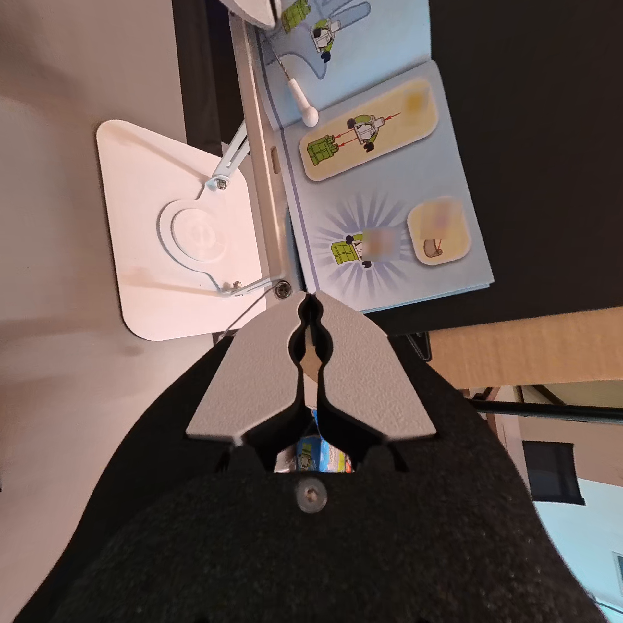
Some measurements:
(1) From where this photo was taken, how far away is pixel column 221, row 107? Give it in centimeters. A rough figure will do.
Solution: 36 cm.
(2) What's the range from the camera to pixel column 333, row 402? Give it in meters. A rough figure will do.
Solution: 0.07 m.
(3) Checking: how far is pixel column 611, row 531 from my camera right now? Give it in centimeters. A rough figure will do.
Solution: 306 cm.
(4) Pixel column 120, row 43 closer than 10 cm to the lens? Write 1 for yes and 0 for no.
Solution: 0
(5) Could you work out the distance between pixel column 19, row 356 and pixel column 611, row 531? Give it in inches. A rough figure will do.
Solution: 210 in.
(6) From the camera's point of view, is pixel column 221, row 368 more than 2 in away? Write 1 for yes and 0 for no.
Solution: 1
